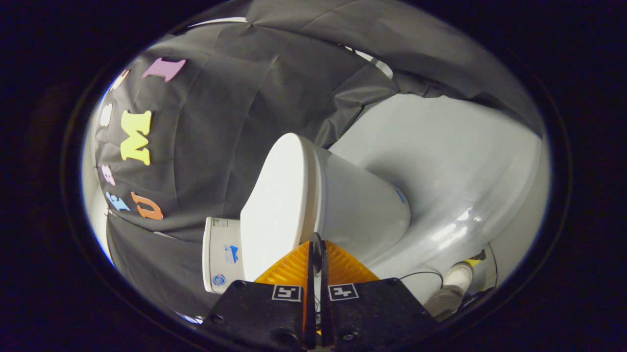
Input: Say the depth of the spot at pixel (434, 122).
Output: 39.3 centimetres
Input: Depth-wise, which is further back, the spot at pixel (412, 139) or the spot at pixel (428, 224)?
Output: The spot at pixel (412, 139)
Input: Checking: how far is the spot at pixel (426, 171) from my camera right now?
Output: 40.3 centimetres
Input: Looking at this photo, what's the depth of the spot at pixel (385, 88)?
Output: 58.7 centimetres
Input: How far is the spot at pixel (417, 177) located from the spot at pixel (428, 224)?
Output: 17.5 centimetres
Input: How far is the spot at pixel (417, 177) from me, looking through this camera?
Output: 42.8 centimetres
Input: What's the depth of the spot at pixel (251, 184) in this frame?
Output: 108.0 centimetres
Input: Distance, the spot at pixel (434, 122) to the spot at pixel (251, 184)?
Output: 115.2 centimetres
